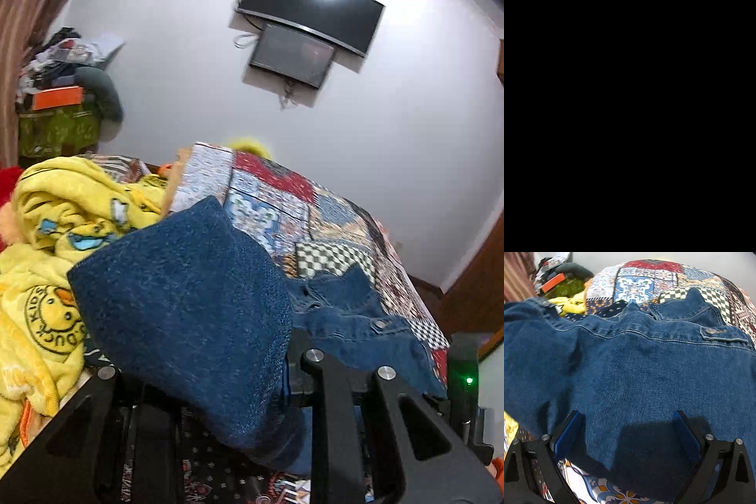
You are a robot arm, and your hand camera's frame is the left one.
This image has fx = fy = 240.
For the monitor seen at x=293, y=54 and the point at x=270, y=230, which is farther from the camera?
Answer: Farther: the monitor seen at x=293, y=54
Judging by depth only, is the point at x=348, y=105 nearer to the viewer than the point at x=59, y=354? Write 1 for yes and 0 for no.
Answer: 0
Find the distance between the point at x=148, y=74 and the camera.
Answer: Roughly 100.4 cm from the viewpoint.
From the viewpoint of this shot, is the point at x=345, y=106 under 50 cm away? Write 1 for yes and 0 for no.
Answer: 0
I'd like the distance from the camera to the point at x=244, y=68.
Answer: Estimated at 99.6 cm.
